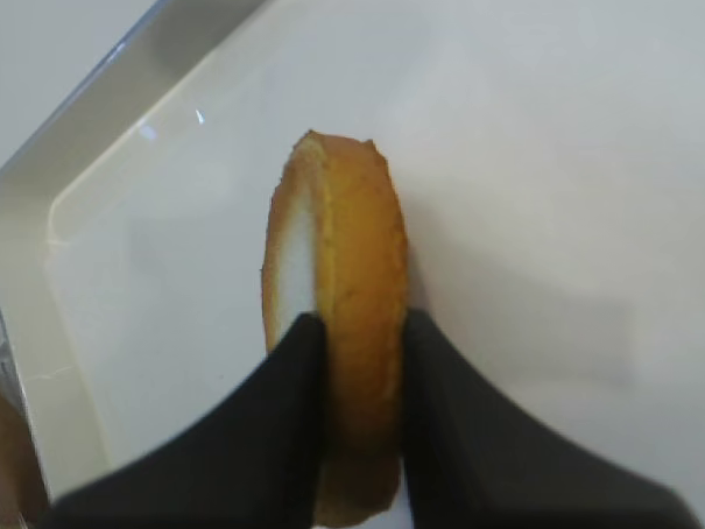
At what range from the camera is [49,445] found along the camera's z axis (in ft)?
0.80

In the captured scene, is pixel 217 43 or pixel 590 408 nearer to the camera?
pixel 590 408

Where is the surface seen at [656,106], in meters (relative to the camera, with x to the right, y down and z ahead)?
(0.075, -0.039, 0.140)

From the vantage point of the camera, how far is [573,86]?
0.15m

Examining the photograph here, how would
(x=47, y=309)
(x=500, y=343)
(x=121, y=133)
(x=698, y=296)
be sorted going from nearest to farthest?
(x=698, y=296)
(x=500, y=343)
(x=121, y=133)
(x=47, y=309)

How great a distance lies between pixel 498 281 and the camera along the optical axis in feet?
0.53

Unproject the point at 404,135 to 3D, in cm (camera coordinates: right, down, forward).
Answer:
(1.6, -4.0, 17.5)

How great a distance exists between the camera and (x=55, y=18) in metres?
0.27

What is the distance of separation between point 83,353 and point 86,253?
4.5 centimetres

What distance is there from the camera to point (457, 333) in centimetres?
17.0

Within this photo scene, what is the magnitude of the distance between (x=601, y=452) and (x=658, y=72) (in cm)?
9.7

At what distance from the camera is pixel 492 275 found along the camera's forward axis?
0.535 feet

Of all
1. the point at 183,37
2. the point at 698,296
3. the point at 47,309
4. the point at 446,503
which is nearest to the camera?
the point at 446,503

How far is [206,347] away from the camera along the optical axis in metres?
0.22

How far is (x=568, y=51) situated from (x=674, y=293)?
6.7 cm

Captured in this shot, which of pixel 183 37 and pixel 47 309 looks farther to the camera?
pixel 47 309

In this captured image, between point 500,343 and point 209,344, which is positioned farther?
point 209,344

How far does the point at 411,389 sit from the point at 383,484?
2.5 cm

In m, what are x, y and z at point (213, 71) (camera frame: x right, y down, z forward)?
(-0.052, -0.073, 0.214)

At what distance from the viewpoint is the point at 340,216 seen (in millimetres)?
107

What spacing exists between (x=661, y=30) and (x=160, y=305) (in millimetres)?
196

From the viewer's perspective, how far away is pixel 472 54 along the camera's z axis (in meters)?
0.16

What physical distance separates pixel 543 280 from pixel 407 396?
0.07 meters
